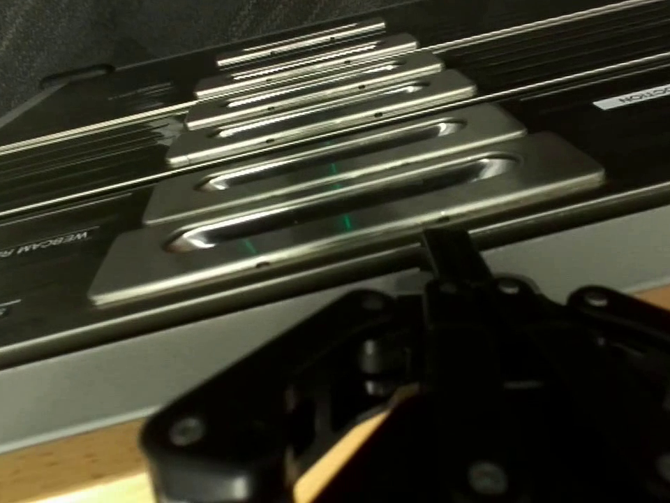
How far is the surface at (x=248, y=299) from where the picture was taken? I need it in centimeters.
approximately 20.2 cm
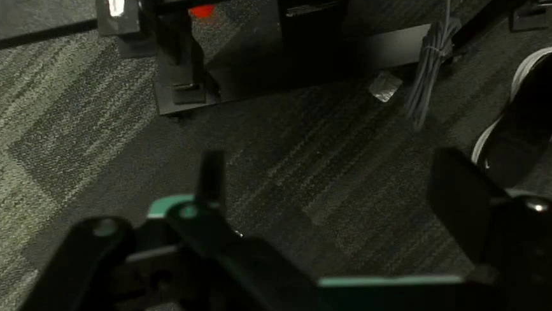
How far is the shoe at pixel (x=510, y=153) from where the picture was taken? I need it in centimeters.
approximately 91.3 cm
